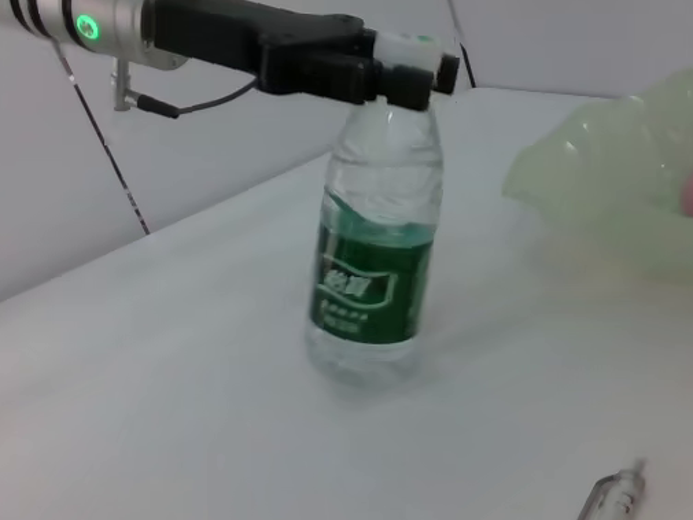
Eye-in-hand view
| the point at (690, 491) depth (from camera) | 30.9cm |
| depth to the point at (133, 295) | 70.9cm |
| camera depth of the point at (658, 328) | 41.0cm |
| the point at (653, 456) depth value | 33.2cm |
| depth of the point at (400, 295) | 41.5cm |
| distance camera to the point at (563, 476) | 33.9cm |
| depth to the point at (213, 295) | 65.0cm |
